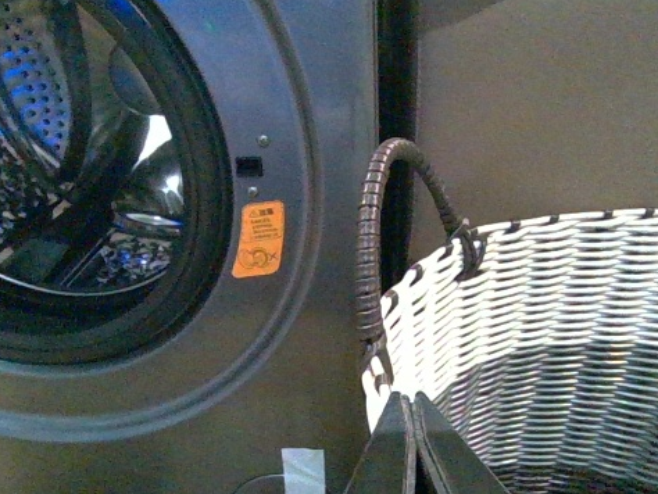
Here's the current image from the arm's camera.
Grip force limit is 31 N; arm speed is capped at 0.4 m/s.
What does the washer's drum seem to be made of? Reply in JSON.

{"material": "metal"}

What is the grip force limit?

31 N

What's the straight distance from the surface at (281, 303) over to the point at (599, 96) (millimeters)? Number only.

275

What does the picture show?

A gripper points toward a white woven basket with a dark brown handle, beside a front-loading washing machine with its drum visible.

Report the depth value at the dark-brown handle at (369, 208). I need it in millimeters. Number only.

260

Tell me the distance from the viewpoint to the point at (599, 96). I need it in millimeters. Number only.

375

